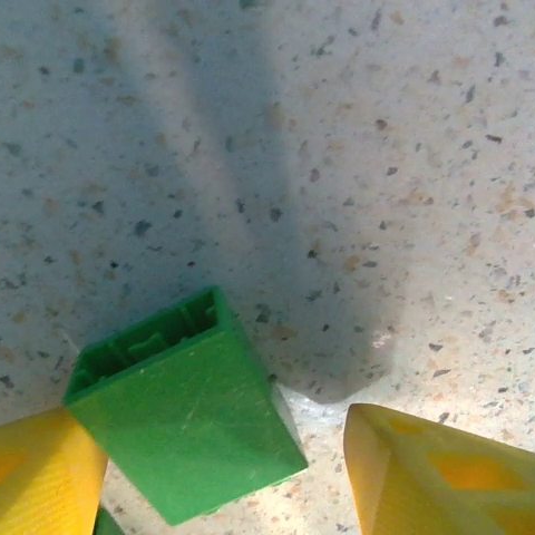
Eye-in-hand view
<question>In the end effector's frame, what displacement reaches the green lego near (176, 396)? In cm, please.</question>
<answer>Left by 0.8 cm, then up by 1.9 cm, then back by 1.1 cm.</answer>
